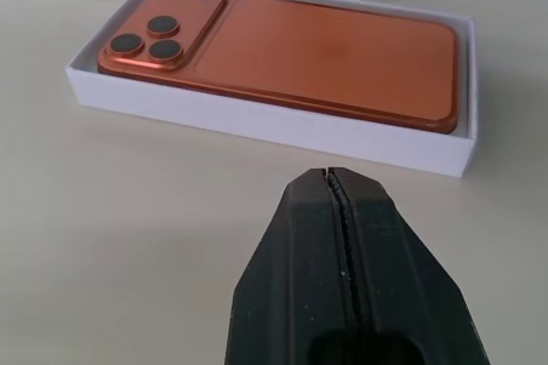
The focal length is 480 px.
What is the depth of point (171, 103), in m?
0.207
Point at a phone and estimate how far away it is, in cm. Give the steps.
Location: (412, 67)
Edge pixels: (123, 25), (459, 81)
Size in the image = √((459 - 123)² + (81 - 25)²) = 341 px
True size ≈ 15.5 cm
Depth = focal length · true size / size in the image = 480 · 15.5 / 341 = 21.8 cm
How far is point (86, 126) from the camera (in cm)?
21.5
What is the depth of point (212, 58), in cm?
21.1
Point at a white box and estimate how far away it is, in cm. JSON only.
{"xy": [388, 144], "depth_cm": 19.0}
